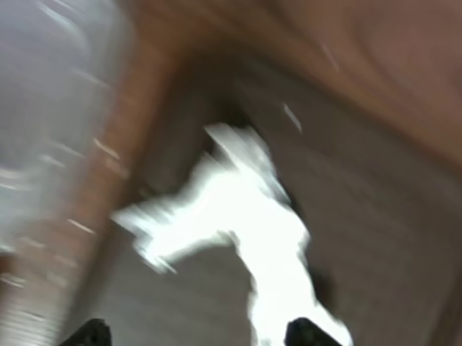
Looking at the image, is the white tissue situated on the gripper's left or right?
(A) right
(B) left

A

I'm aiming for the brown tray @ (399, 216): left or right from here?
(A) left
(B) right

B

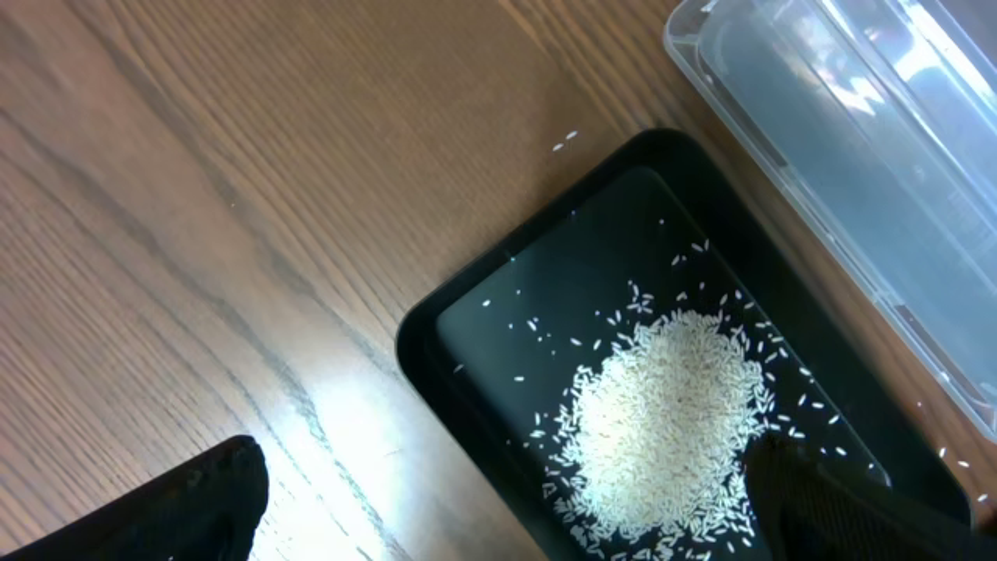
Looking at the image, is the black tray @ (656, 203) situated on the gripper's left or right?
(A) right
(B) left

A

